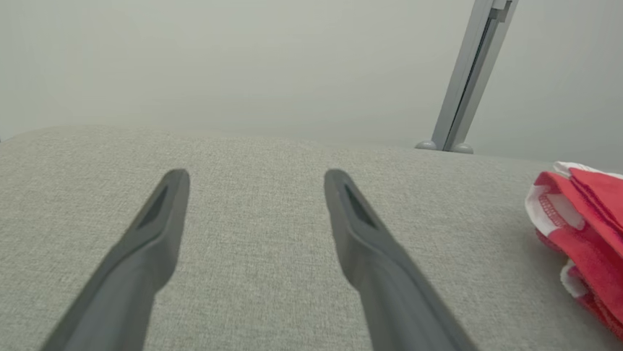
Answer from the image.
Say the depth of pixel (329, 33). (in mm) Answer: Roughly 625 millimetres
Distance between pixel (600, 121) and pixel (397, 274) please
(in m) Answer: Roughly 0.832 metres
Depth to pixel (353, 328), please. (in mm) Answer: Roughly 206 millimetres
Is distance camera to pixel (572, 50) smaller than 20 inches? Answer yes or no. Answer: No
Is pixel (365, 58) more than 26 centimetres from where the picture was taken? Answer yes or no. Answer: Yes
